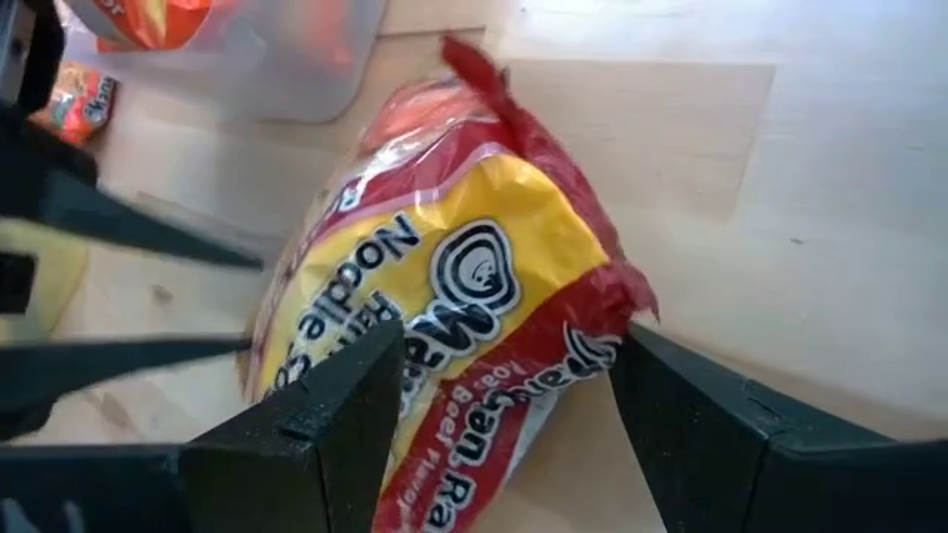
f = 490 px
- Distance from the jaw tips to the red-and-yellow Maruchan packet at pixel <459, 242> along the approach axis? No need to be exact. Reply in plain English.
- Depth-wise, along the approach, the red-and-yellow Maruchan packet at pixel <459, 242> lies in front of the fingers by 6 mm.
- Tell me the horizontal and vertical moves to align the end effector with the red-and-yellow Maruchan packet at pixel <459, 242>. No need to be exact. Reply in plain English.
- The sideways and vertical offset from the gripper's axis to the red-and-yellow Maruchan packet at pixel <459, 242> is 13 mm to the left and 23 mm up.
